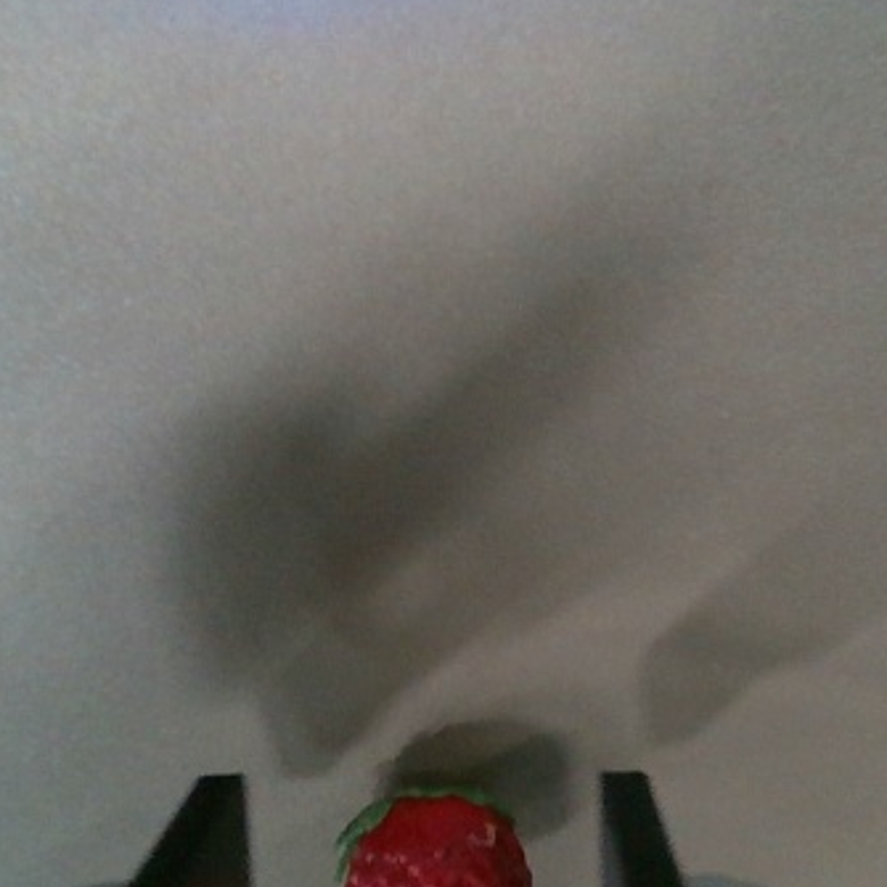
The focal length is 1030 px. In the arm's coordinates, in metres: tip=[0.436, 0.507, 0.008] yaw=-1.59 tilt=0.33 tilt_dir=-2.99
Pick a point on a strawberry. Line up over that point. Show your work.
Strawberry: at (435, 872)
Going straight down, the gripper lands at: (423, 813)
Gap right in the picture ≈ 0.001 m
Gap up in the picture ≈ -0.004 m
Picture right, in the arm's axes = (cos(yaw), sin(yaw)) = (cos(-1.59), sin(-1.59)) = (-0.019, -1.000)
Picture up, in the arm's axes = (-sin(yaw), cos(yaw)) = (1.000, -0.019)
Move = gap right × picture right + gap up × picture up = 0.001 × (-0.019, -1.000) + (-0.004) × (1.000, -0.019) = (-0.004, -0.001) m
Goal = tip + move = (0.436, 0.507) + (-0.004, -0.001) = (0.432, 0.506) m
Length of the move = √((-0.004)² + (-0.001)²) = 0.004 m
Lined up already (within 0.02 m)? 0.004 < 0.02, so yes
